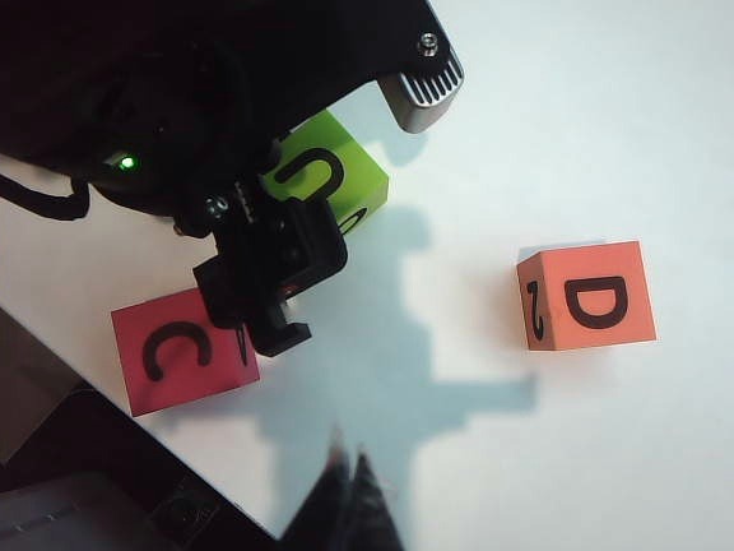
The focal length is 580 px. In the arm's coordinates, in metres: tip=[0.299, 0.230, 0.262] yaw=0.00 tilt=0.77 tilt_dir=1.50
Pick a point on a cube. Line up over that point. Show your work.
Cube: at (177, 360)
Where the gripper would land: (364, 398)
Offset right in the image: about -0.088 m
Offset up in the image: about 0.019 m
Image right, in the arm's axes = (cos(yaw), sin(yaw)) = (cos(0.00), sin(0.00)) = (1.000, 0.000)
Image up, in the arm's axes = (-sin(yaw), cos(yaw)) = (0.000, 1.000)
Move = offset right * image right + offset up * image up = -0.088 * (1.000, 0.000) + 0.019 * (0.000, 1.000) = (-0.088, 0.019) m
Target = tip + move = (0.299, 0.230) + (-0.088, 0.019) = (0.211, 0.249) m
Distance to move = sqrt((-0.088)^2 + 0.019^2) = 0.090 m
Lined up to begin with (within 0.02 m)? 0.090 >= 0.02, so no
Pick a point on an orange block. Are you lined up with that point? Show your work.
Orange block: at (585, 299)
Where the gripper would land: (364, 398)
Offset right in the image: about 0.109 m
Offset up in the image: about 0.052 m
Image right, in the arm's axes = (cos(yaw), sin(yaw)) = (cos(0.00), sin(0.00)) = (1.000, 0.000)
Image up, in the arm's axes = (-sin(yaw), cos(yaw)) = (0.000, 1.000)
Move = offset right * image right + offset up * image up = 0.109 * (1.000, 0.000) + 0.052 * (0.000, 1.000) = (0.109, 0.052) m
Target = tip + move = (0.299, 0.230) + (0.109, 0.052) = (0.408, 0.282) m
Distance to move = sqrt(0.109^2 + 0.052^2) = 0.121 m
Lined up (within 0.02 m)? 0.121 >= 0.02, so no
